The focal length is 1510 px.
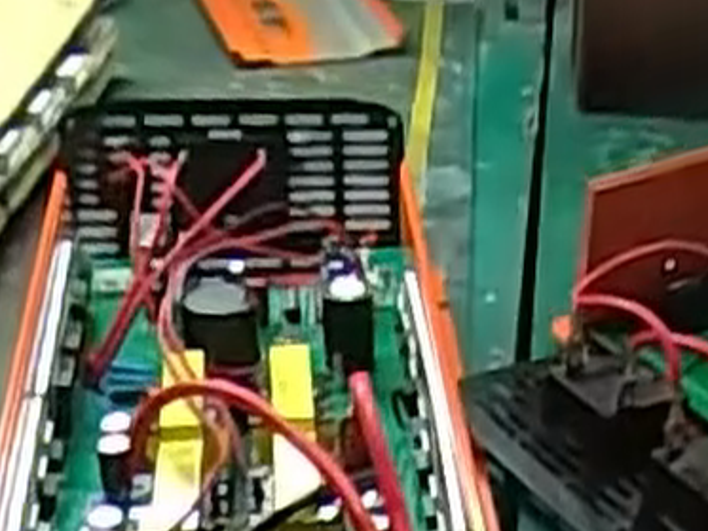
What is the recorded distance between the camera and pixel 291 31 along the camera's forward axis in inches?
31.44

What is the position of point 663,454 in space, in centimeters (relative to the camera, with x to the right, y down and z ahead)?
(9.5, 5.8, 45.6)

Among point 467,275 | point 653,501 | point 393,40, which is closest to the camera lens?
point 653,501

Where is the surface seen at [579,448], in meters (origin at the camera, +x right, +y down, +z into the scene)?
(0.072, 0.059, 0.480)

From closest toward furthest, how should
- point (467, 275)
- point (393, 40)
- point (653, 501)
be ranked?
1. point (653, 501)
2. point (467, 275)
3. point (393, 40)

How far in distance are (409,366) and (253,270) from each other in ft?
0.291

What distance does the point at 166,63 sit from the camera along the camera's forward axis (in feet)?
2.633

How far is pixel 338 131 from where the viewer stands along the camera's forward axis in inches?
22.89

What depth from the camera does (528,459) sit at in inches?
19.19

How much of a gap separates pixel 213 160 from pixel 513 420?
164 mm

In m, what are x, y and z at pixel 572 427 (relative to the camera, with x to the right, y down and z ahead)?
(0.070, 0.053, 0.484)

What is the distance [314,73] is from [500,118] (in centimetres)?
9.7

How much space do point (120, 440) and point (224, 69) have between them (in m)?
0.362

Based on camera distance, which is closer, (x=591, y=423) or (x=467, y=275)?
(x=591, y=423)

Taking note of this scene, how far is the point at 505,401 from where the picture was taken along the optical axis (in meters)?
0.507

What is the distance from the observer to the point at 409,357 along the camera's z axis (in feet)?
1.662

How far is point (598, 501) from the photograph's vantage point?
465 millimetres

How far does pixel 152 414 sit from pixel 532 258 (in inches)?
8.81

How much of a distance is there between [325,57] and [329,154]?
18.8cm

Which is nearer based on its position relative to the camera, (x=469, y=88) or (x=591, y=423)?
(x=591, y=423)

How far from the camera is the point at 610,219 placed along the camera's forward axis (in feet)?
1.763

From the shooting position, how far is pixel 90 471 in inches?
18.55
